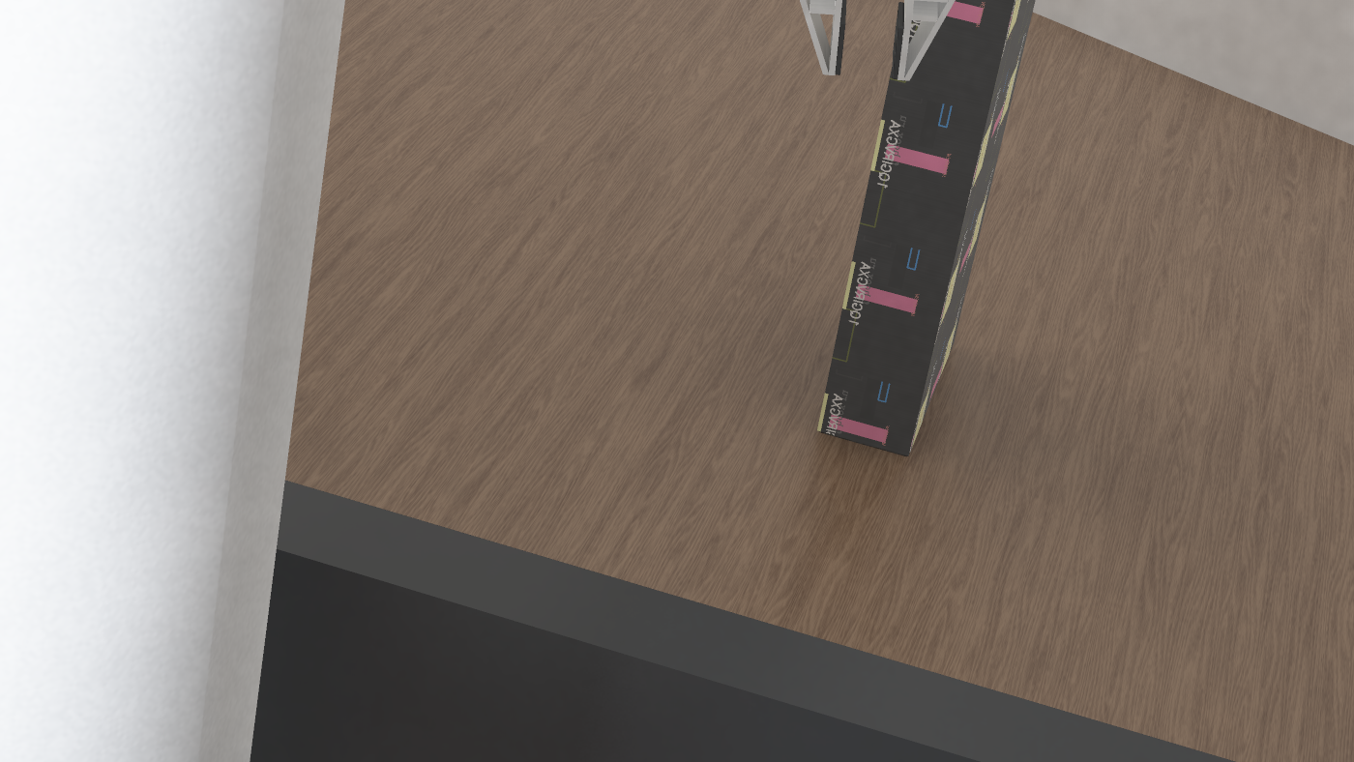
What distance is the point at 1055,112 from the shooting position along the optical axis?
10.544ft

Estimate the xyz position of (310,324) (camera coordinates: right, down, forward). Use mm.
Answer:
(-396, -61, 2459)

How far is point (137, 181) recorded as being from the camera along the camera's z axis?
0.204 metres

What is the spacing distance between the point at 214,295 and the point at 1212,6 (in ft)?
10.718

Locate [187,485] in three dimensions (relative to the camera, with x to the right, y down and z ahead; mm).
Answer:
(-49, 10, 225)

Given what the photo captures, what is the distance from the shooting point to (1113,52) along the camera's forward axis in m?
3.433

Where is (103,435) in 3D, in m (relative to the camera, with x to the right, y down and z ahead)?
(-0.054, 0.005, 0.214)

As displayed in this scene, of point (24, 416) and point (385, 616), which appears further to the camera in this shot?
point (385, 616)

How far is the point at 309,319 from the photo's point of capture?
2467mm

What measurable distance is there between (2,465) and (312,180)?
4.2cm

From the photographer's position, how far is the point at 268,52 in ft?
0.686

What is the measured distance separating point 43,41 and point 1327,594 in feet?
7.313

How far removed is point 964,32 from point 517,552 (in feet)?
5.909

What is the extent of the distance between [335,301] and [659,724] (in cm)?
214.6

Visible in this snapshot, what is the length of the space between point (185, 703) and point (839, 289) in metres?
2.467

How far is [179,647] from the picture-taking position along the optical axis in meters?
0.234

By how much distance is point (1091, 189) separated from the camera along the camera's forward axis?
301.8 centimetres

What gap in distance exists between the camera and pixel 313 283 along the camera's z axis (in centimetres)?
253.2

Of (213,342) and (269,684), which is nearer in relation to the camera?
(213,342)

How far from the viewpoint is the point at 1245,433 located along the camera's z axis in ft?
8.326
